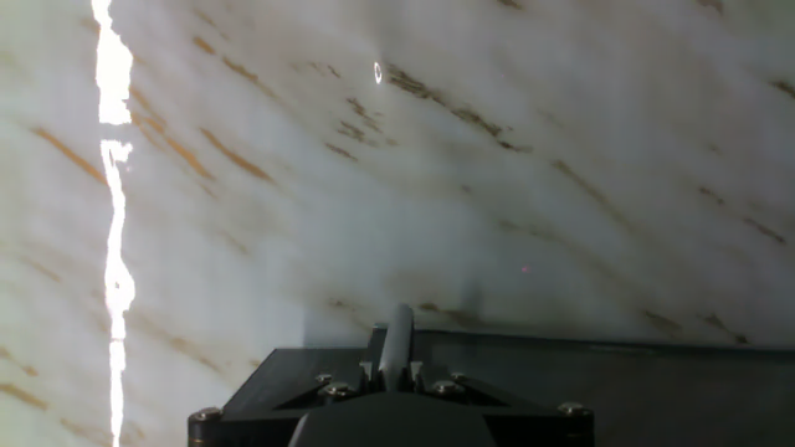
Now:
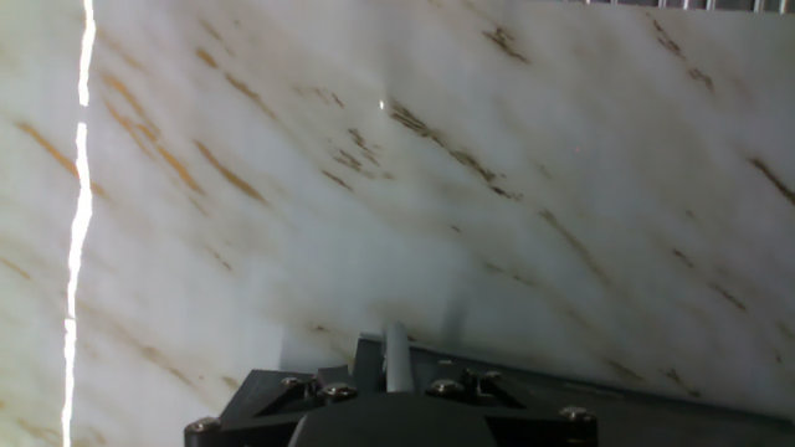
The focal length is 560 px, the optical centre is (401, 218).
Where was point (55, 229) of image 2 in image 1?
[77, 228]
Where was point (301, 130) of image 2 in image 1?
[301, 107]
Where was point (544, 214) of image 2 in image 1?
[556, 164]
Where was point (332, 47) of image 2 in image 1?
[323, 20]
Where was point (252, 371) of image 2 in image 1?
[274, 352]
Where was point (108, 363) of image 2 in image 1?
[139, 355]
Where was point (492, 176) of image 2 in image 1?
[498, 131]
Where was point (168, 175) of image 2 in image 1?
[178, 165]
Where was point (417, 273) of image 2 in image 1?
[432, 238]
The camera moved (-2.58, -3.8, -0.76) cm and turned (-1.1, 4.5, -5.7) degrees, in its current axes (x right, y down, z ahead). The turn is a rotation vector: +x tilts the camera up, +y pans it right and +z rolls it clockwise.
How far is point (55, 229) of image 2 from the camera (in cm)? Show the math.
Match in image 1: (77, 228)
Lens distortion: small
With the camera's turn undone = (77, 228) rotated by (1.1, -4.5, 5.7) degrees = (16, 181)
Disparity in y = 181 - 229 = -48 px
Pixels from centre = 181 - 218 = -37 px
Depth = (focal length * move down - pixels from centre * move ahead) / disparity = (560 * (-3.8) - (-37) * (-0.76)) / (-48) = (-2128 - 28.12) / (-48) = -2156.12 / (-48) = 44.9 cm
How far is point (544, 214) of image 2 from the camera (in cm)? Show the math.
Match in image 1: (556, 164)
Lens distortion: small
With the camera's turn undone = (556, 164) rotated by (1.1, -4.5, 5.7) degrees = (515, 168)
Disparity in y = 168 - 214 = -46 px
Pixels from centre = 168 - 218 = -50 px
Depth = (focal length * move down - pixels from centre * move ahead) / disparity = (560 * (-3.8) - (-50) * (-0.76)) / (-46) = (-2128 - 38) / (-46) = -2166 / (-46) = 47.1 cm
